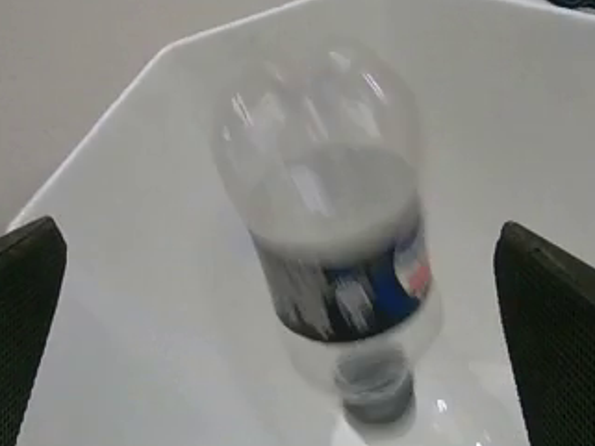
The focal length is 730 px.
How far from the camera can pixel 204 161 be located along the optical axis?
0.28 m

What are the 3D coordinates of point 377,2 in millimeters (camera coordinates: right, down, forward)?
(29, -80, 257)

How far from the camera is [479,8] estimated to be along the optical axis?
239 millimetres

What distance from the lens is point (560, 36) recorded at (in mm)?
224

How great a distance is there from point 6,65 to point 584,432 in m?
0.47

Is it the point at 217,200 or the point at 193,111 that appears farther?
the point at 217,200

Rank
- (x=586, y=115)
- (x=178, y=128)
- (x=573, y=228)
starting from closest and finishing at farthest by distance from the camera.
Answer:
(x=586, y=115), (x=573, y=228), (x=178, y=128)

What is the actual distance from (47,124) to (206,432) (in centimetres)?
31.0

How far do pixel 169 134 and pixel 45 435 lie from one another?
112 millimetres

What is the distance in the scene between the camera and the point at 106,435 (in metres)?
0.25

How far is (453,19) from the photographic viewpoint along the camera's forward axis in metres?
0.25

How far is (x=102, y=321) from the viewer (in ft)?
0.84

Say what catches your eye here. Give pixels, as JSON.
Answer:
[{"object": "clear bottle", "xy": [325, 223]}]

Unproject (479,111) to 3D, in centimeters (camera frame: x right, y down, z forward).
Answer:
(6.6, -4.1, 26.2)

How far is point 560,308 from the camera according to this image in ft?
0.36

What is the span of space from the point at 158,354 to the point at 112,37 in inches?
12.08

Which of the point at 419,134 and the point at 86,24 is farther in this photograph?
the point at 86,24

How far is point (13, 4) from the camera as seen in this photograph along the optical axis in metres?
0.46
